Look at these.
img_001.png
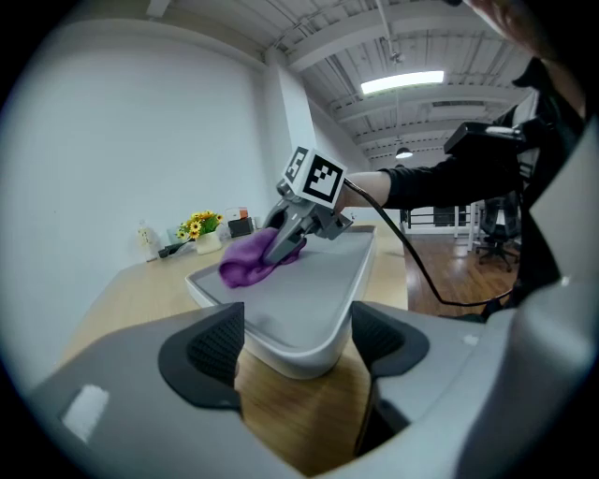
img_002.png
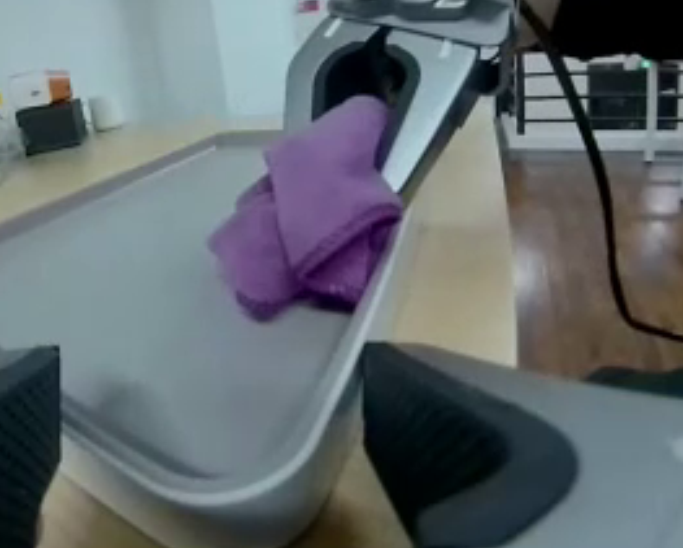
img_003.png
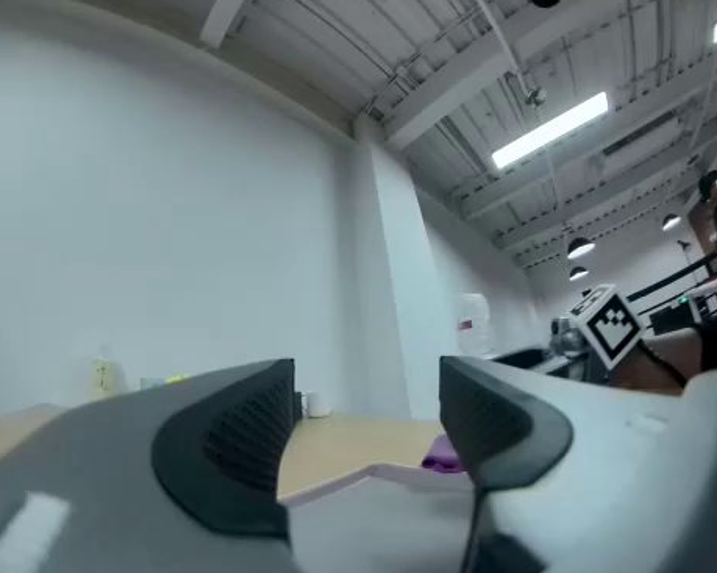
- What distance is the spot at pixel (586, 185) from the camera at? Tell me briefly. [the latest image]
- Close to 268.7 cm.
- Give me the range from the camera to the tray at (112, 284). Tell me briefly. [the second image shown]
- Roughly 18.3 cm from the viewpoint.
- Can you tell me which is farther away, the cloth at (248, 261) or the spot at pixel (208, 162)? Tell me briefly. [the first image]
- The spot at pixel (208, 162), by depth.
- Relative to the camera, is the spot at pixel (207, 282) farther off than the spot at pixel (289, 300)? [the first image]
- yes
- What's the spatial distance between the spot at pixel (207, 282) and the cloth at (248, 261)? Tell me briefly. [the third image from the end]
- Approximately 10.0 cm.
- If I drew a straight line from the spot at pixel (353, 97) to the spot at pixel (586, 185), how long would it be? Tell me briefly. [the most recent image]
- 399.7 cm or so.
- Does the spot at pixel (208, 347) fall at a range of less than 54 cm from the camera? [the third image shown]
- no
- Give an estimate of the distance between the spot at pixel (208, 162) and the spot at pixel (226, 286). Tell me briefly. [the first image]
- It's about 100.3 cm.
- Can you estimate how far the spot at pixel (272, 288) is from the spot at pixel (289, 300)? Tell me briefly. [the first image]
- My estimate is 3.8 cm.
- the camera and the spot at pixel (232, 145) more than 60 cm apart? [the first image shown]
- yes
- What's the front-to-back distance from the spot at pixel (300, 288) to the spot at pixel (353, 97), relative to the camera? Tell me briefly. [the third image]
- Depth difference is 48.7 cm.
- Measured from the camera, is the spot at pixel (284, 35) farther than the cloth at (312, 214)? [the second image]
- yes
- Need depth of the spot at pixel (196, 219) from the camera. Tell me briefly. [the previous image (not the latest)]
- It's about 25.6 cm away.
